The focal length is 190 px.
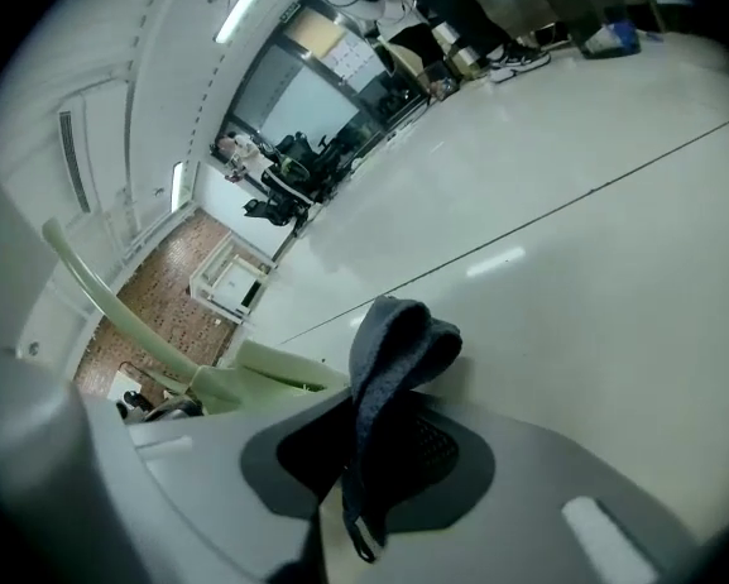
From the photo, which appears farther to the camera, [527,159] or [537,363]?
[527,159]

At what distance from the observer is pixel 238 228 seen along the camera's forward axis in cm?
405.5

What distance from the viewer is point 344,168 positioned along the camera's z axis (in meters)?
2.92

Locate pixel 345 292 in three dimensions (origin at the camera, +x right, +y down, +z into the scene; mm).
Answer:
(-30, 1, 299)

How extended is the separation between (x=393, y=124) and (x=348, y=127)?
716 millimetres

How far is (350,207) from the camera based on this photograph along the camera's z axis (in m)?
0.70

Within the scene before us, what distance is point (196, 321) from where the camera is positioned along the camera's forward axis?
303.2 centimetres

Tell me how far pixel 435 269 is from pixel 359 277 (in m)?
0.14

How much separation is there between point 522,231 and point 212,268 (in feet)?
8.45

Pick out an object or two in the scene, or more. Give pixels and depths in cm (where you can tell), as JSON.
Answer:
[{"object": "cloth", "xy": [393, 358]}, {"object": "brush", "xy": [259, 364], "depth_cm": 13.1}]

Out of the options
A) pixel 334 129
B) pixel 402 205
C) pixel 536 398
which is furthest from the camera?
pixel 334 129

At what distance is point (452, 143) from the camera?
33.2 centimetres

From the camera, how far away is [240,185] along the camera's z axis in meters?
3.26

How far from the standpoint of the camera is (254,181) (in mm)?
3406

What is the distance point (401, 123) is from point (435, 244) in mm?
3253

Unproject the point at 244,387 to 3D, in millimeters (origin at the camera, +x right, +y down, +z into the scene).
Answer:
(-89, 69, 120)

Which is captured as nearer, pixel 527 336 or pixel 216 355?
pixel 527 336

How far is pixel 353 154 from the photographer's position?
2866 millimetres
